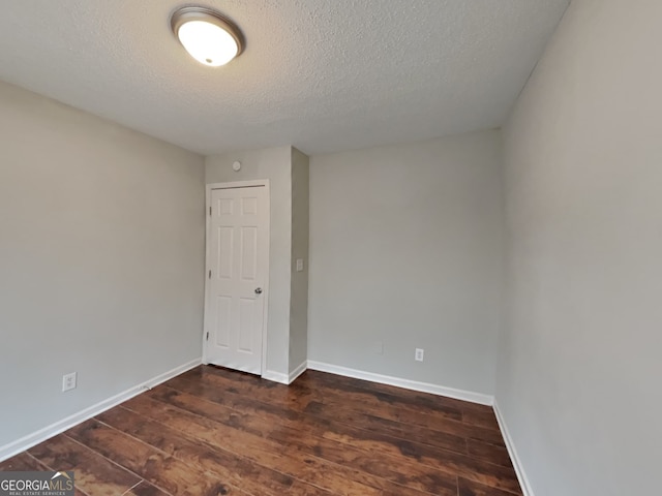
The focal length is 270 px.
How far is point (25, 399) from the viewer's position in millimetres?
1795

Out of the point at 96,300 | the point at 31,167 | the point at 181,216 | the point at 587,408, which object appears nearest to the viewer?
the point at 587,408

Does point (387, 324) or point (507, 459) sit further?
point (387, 324)

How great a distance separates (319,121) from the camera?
217cm

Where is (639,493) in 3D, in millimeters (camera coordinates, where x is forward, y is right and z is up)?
(702, 807, -642)

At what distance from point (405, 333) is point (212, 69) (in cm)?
258

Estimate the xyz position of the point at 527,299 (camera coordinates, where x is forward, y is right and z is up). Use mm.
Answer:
(1611, 1177, -307)

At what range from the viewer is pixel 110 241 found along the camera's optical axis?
7.38ft

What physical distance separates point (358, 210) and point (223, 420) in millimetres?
2197

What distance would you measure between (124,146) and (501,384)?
12.2 feet

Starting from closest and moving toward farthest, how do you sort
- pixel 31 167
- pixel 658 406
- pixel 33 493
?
1. pixel 658 406
2. pixel 33 493
3. pixel 31 167

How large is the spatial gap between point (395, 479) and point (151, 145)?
3.29 m

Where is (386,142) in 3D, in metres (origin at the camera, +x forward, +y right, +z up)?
(2.60, 0.54, 1.03)

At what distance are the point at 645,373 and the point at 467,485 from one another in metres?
1.38

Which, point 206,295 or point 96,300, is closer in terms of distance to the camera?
point 96,300

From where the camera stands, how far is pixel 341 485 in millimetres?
1551

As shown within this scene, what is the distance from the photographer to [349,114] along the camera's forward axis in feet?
6.71

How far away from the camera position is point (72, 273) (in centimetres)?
202

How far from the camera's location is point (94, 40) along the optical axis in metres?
1.33

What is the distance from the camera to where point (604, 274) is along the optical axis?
877 millimetres

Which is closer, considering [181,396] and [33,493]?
[33,493]

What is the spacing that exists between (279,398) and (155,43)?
105 inches

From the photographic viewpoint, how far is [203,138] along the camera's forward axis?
8.47 ft
